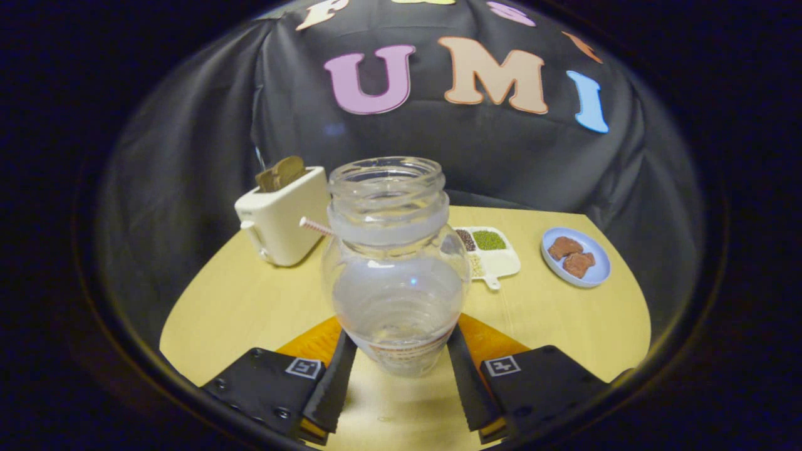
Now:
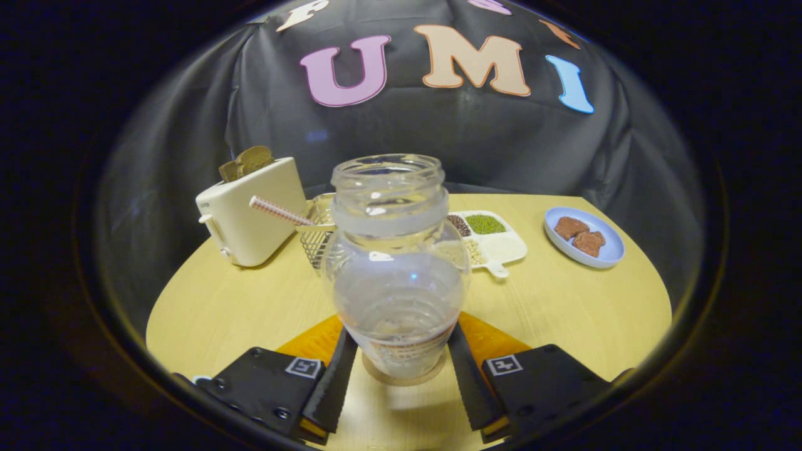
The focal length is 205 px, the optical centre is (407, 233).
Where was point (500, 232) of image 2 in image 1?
[501, 248]
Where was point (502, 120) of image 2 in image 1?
[517, 138]
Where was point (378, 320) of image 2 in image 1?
moved
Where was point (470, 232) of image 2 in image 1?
[475, 247]
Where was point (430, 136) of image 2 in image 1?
[449, 149]
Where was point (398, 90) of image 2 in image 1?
[421, 103]
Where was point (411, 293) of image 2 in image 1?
moved
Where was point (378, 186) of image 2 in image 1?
moved
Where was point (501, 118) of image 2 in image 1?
[516, 135]
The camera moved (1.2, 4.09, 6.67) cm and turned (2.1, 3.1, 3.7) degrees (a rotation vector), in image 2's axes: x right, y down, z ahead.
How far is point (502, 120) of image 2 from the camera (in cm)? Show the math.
Same point in image 1: (517, 138)
Lens distortion: too large to triangulate
Estimated depth ≈ 46.7 cm
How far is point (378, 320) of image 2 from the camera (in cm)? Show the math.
Same point in image 1: it moved, so can't triangulate
Estimated depth ≈ 7.3 cm
